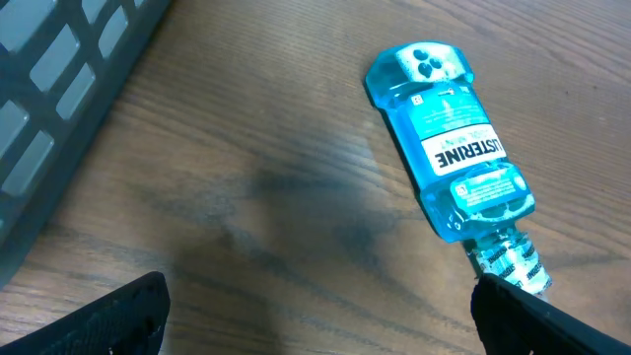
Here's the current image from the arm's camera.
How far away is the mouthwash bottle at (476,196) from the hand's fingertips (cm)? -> about 13.3 centimetres
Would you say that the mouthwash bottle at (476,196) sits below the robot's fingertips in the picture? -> no
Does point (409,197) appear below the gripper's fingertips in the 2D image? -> no
